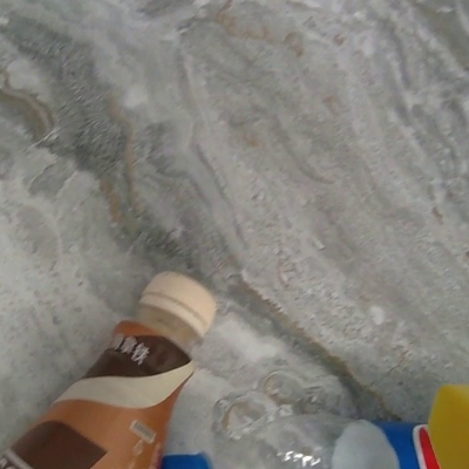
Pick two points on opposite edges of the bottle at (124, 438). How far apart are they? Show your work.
Real span: about 4.3 cm
Edge pixels: (67, 389), (158, 467)
Span in pixels = sqrt((158 - 67)^2 + (467 - 389)^2) = 120 px
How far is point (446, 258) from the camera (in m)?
0.28
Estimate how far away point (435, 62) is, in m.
0.32
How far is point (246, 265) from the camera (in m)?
0.24
